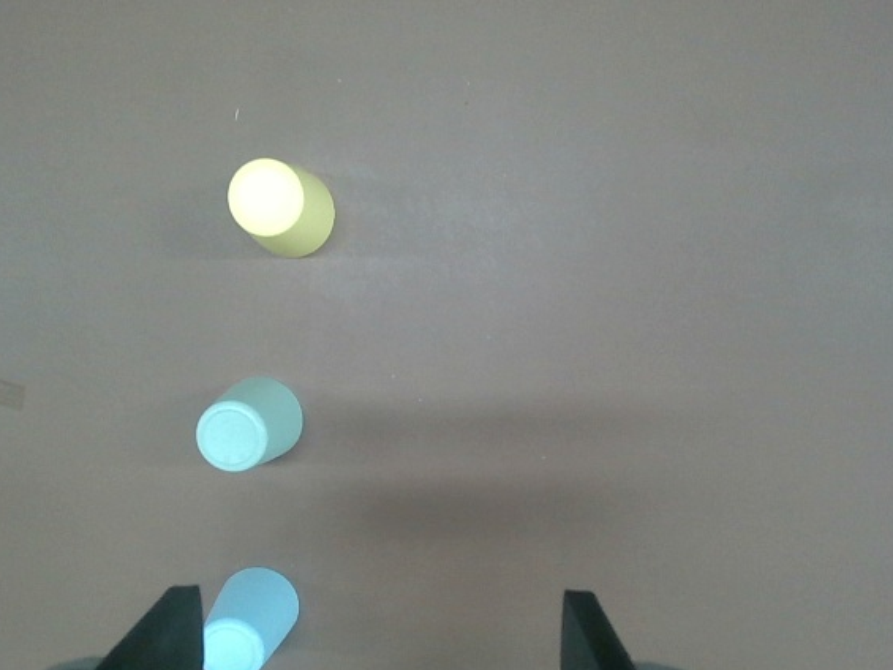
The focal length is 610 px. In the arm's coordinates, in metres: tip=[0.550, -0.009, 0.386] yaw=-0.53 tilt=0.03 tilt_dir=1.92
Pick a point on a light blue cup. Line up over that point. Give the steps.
Light blue cup: pixel (252, 425)
Going straight down, the gripper lands at: (424, 407)
Error right in the picture: about -0.129 m
Error up in the picture: about -0.001 m
Picture right, in the arm's axes = (cos(yaw), sin(yaw)) = (cos(-0.53), sin(-0.53)) = (0.863, -0.506)
Picture up, in the arm's axes = (-sin(yaw), cos(yaw)) = (0.506, 0.863)
Move = error right * picture right + error up * picture up = -0.129 * (0.863, -0.506) + (-0.001) * (0.506, 0.863) = (-0.112, 0.064) m
New position = tip + move = (0.550, -0.009) + (-0.112, 0.064) = (0.438, 0.055) m
Length of the move = sqrt((-0.112)^2 + 0.064^2) = 0.129 m
Lined up before moving (within 0.02 m)? 0.129 >= 0.02, so no
